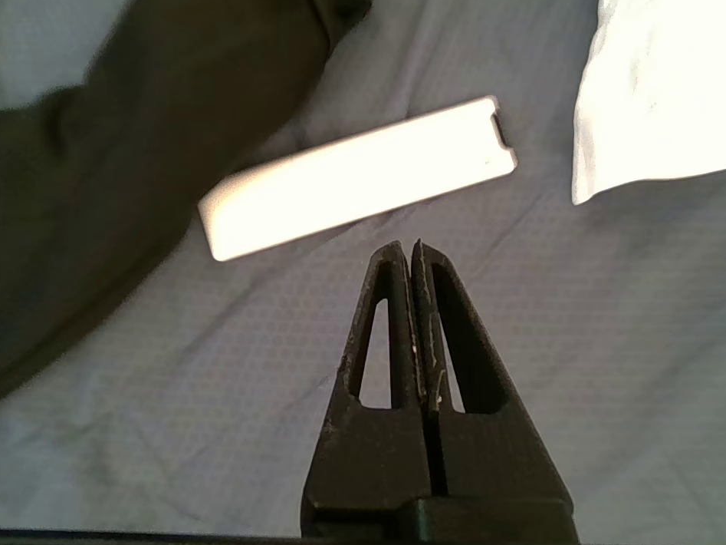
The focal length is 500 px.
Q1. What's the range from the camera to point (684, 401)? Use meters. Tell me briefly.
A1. Point (684, 401) appears at a camera distance of 0.290 m.

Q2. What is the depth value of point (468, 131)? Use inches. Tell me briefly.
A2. The estimated depth of point (468, 131) from the camera is 12.2 in.

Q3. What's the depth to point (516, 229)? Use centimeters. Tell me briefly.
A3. From where the picture was taken, point (516, 229) is about 31.0 cm away.

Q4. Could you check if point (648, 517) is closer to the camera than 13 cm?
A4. Nope

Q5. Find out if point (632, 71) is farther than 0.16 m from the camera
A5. Yep

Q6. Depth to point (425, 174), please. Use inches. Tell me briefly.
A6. The camera is separated from point (425, 174) by 12.0 in.

